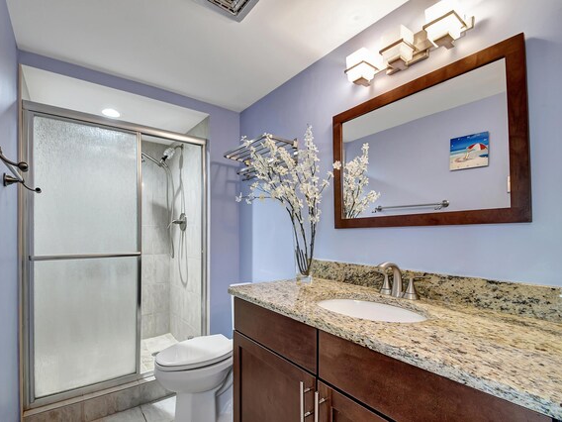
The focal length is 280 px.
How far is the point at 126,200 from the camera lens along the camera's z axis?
2054 mm

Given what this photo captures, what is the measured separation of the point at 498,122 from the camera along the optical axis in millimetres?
1012

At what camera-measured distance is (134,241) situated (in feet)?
6.76

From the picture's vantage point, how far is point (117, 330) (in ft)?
6.56

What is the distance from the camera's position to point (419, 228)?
123 centimetres

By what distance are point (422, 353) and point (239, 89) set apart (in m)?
2.05

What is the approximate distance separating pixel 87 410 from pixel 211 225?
147cm

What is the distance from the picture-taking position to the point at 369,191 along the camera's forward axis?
1442mm

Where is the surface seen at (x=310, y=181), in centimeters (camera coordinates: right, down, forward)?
(16, -17, 158)

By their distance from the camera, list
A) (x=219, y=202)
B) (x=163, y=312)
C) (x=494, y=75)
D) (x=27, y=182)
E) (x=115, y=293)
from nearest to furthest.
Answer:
(x=494, y=75)
(x=27, y=182)
(x=115, y=293)
(x=219, y=202)
(x=163, y=312)

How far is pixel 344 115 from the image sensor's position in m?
1.55

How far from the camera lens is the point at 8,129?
1373 mm

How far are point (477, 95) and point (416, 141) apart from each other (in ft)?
0.89

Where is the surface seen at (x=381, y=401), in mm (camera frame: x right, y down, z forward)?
(255, 485, 712)

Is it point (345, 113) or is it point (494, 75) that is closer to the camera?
point (494, 75)

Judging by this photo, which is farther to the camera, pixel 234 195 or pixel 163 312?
pixel 163 312

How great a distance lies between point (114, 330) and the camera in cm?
199

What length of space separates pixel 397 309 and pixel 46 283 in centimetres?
207

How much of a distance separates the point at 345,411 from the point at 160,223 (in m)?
2.84

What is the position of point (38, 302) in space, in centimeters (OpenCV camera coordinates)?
(-153, 58, 171)

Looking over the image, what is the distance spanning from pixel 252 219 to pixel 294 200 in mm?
857

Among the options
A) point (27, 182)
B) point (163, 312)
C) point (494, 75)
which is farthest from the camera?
point (163, 312)

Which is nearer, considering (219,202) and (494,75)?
(494,75)
